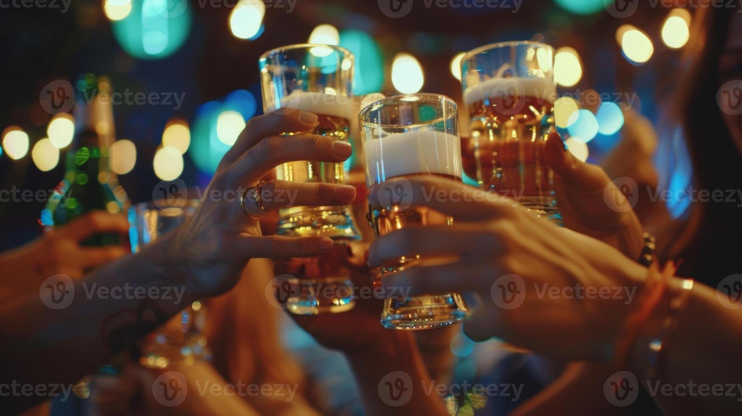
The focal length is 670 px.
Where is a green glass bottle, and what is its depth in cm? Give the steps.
Location: (88, 163)
Endpoints: (81, 243), (97, 77)
Size in pixels = sqrt((97 - 81)**2 + (243 - 77)**2) = 167 px
Real size ~ 17.2 cm
Distance = focal length * real size / size in pixels = 670 * 17.2 / 167 = 69.0 cm
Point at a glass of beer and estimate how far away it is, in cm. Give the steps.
Location: (408, 156)
Endpoints: (406, 96), (419, 327)
Size in pixels = sqrt((419 - 406)**2 + (327 - 96)**2) = 231 px
Real size ~ 13.8 cm
Distance = focal length * real size / size in pixels = 670 * 13.8 / 231 = 40.0 cm
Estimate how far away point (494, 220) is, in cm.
35.3
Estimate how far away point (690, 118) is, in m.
0.562
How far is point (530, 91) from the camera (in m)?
0.493
